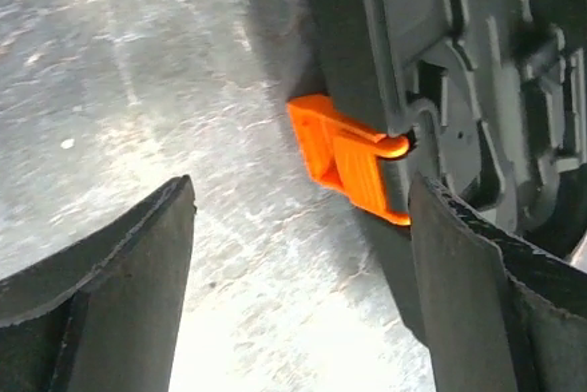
Along the direction of approach, how far does the small orange plastic latch at [351, 160] lie ahead of the tips? Reply in plain English. Only counting the approach direction, the small orange plastic latch at [351, 160] is forward of the fingertip plane by 0.033 m.
Is the pointing axis of your fingers within 0.02 m of the small orange plastic latch at [351, 160]? (yes/no) no
